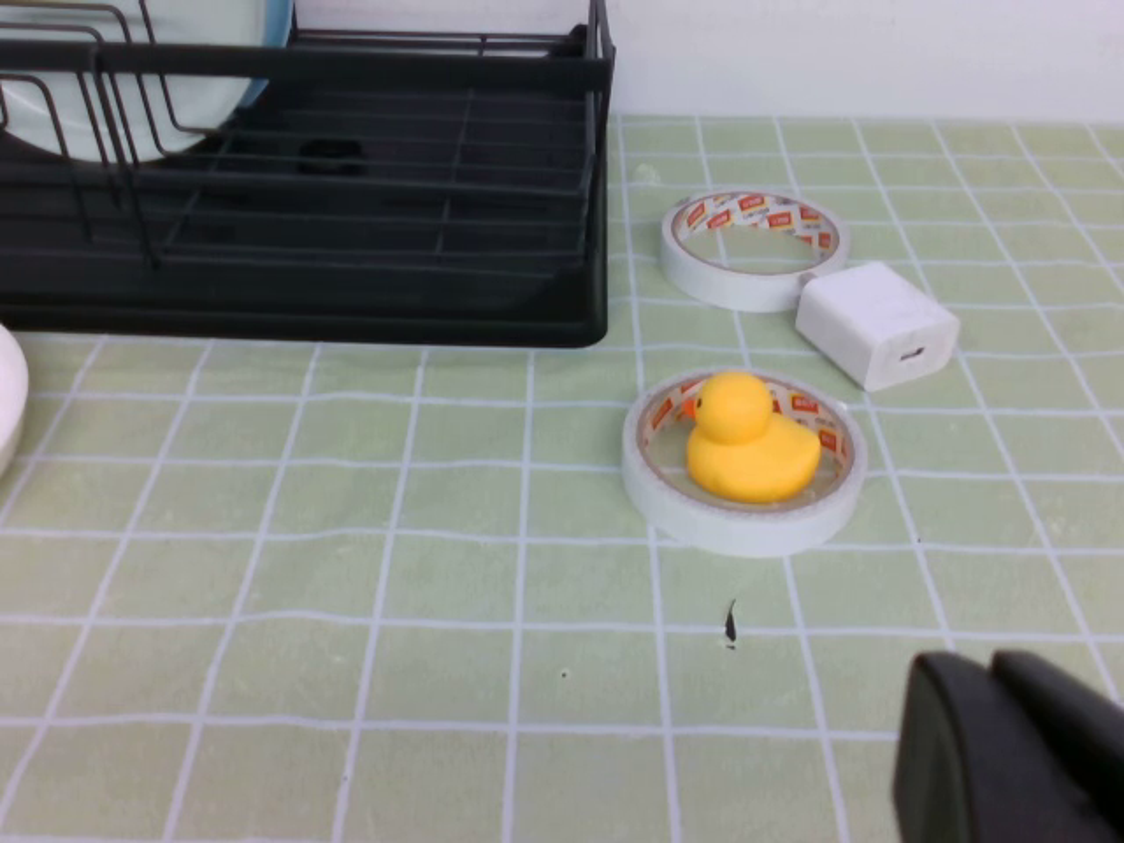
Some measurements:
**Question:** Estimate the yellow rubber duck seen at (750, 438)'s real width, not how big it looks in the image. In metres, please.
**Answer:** Roughly 0.052 m

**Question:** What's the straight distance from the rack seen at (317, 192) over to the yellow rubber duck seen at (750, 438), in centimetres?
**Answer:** Roughly 25.8 cm

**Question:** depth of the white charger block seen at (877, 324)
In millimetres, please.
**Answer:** Roughly 457 mm

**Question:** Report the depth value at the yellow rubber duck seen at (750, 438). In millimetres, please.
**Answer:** Roughly 407 mm

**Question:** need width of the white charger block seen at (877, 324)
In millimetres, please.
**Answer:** Roughly 65 mm

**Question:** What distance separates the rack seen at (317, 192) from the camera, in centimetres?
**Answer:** Roughly 52.8 cm

